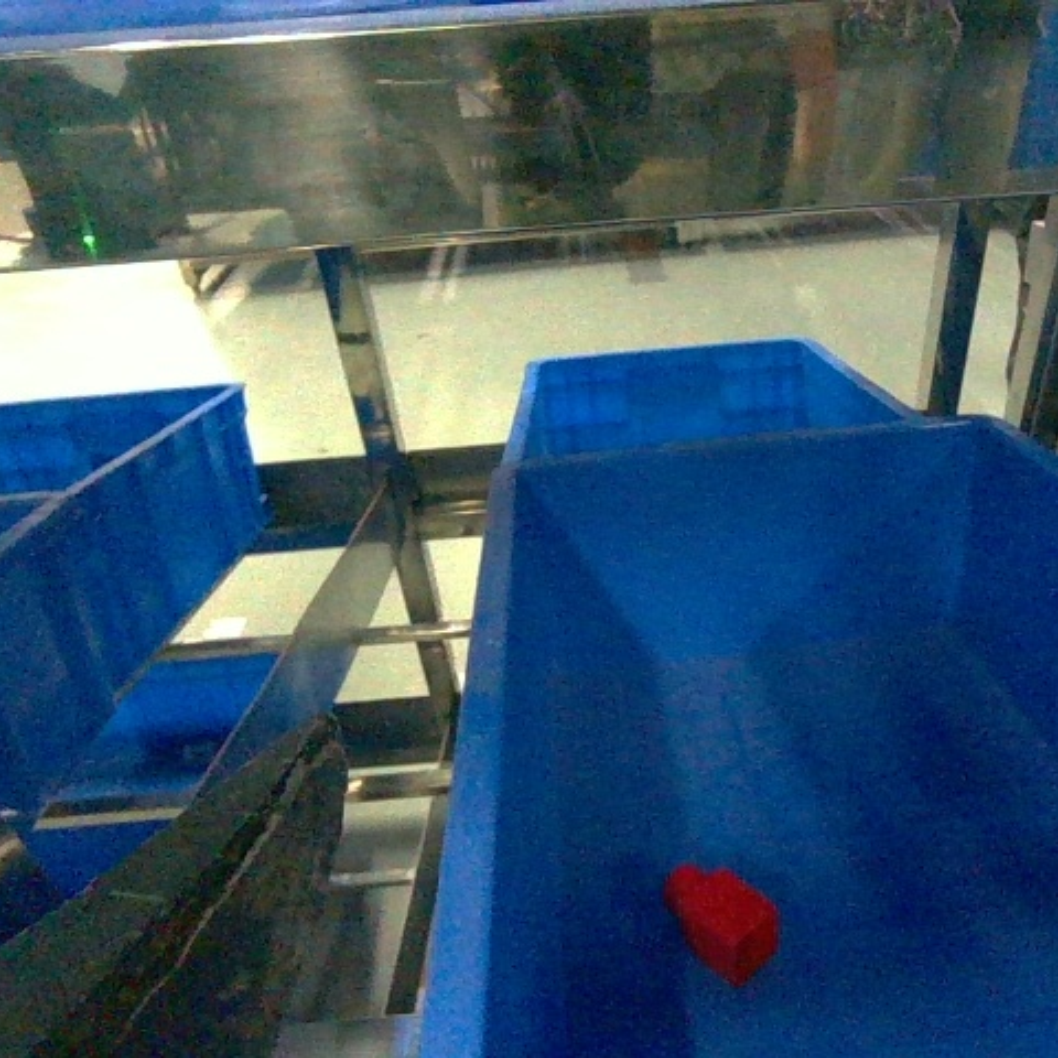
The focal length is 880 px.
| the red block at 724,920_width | 0.04 m |
